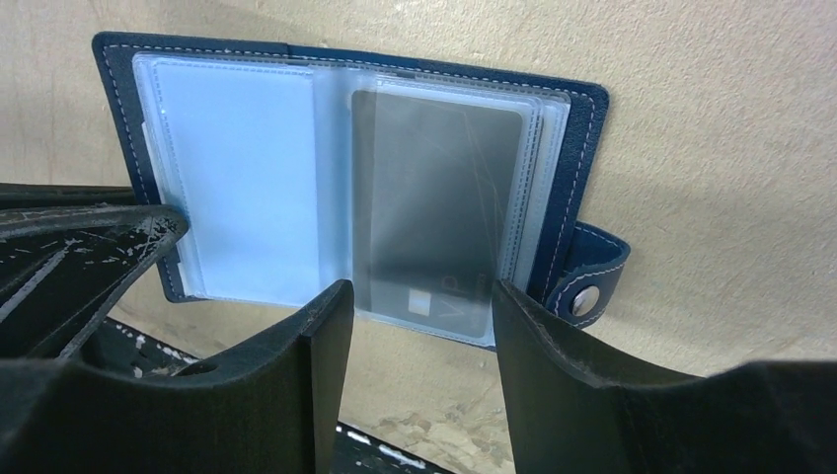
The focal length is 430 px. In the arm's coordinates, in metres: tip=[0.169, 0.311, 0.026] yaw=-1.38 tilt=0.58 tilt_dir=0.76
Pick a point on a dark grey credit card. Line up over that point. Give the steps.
Dark grey credit card: at (437, 147)
Spot straight below the gripper: (428, 278)
Error right in the image ≈ 0.003 m
Error up in the image ≈ 0.048 m
Image right, in the arm's axes = (cos(yaw), sin(yaw)) = (cos(-1.38), sin(-1.38)) = (0.190, -0.982)
Image up, in the arm's axes = (-sin(yaw), cos(yaw)) = (0.982, 0.190)
Move = error right × image right + error up × image up = 0.003 × (0.190, -0.982) + 0.048 × (0.982, 0.190) = (0.048, 0.006) m
Goal = tip + move = (0.169, 0.311) + (0.048, 0.006) = (0.217, 0.317) m
Distance to move = √(0.048² + 0.006²) = 0.048 m
Lined up before the move (within 0.02 m)? 0.048 ≥ 0.02, so no
